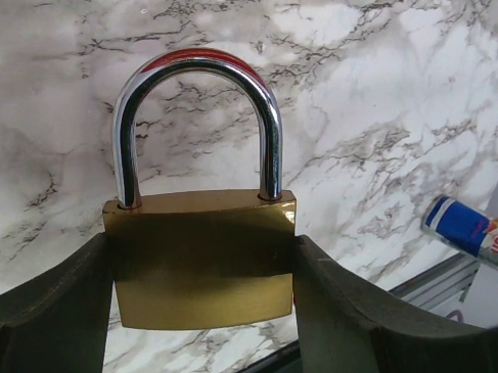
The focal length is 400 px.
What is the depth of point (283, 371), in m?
0.413
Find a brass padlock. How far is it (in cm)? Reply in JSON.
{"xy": [207, 253], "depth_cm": 13.8}
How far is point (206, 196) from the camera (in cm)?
14.3
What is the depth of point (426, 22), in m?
0.309
